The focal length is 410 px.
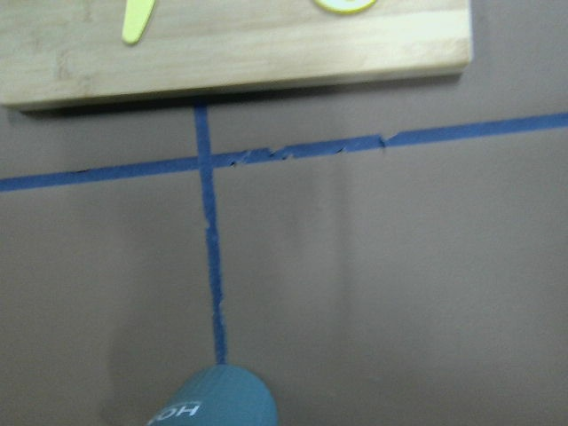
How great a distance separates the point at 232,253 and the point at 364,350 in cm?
11.7

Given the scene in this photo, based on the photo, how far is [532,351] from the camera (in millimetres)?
282

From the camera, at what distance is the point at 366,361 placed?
0.959 ft

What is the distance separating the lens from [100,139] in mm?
306

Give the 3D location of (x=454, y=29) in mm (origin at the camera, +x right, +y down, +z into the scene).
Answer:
(111, -119, 269)

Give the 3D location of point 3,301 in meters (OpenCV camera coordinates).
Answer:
(-0.216, 0.069, 0.314)

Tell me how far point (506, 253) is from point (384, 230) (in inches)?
3.31

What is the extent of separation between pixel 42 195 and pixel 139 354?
0.141 metres

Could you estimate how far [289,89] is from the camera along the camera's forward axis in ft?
0.965

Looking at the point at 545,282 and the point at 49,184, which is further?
the point at 49,184

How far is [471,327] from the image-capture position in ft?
0.936

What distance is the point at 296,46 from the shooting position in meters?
0.278

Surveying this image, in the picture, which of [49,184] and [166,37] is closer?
[166,37]

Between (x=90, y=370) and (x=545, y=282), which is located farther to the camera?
(x=90, y=370)

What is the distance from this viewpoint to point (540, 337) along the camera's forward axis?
28.1 centimetres

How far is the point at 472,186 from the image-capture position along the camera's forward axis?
28.4 cm

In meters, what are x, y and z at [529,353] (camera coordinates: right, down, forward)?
(0.168, 0.098, 0.282)

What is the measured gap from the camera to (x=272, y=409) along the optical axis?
0.281m

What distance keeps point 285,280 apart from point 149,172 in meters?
0.128

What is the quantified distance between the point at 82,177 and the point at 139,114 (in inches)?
2.52

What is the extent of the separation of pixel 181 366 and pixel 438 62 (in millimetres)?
279
